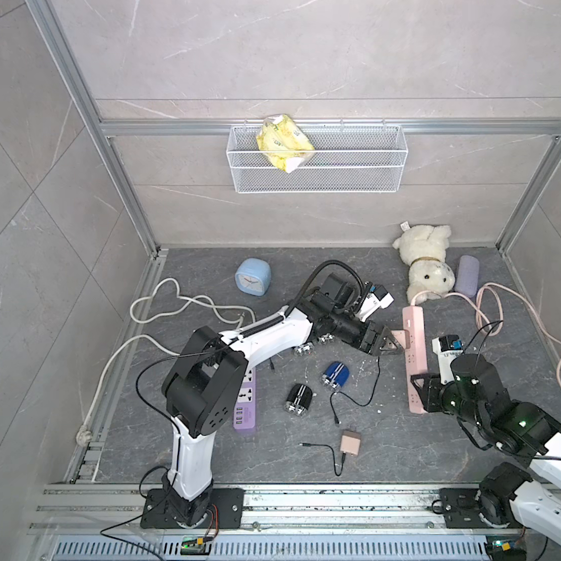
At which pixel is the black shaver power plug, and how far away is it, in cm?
(299, 398), 87.3 cm
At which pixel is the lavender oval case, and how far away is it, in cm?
(467, 272), 112.5 cm
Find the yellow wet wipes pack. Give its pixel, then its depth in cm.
(280, 138), 87.9 cm
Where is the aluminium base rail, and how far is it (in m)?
(62, 524), 0.741 m
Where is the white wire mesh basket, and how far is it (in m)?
(343, 160), 0.908 m
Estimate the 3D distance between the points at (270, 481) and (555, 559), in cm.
56.8
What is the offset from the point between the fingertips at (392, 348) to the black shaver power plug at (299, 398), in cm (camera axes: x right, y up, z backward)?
-21.1, -13.0, -5.4
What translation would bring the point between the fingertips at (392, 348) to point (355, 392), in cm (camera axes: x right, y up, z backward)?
-7.3, -12.8, -9.2
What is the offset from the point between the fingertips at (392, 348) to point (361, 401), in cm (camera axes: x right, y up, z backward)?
-5.8, -14.6, -8.1
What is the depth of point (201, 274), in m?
1.163
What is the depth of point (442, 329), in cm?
103.0
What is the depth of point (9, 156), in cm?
68.5
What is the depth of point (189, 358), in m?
0.523
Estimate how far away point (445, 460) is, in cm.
81.5
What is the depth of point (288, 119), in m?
0.895
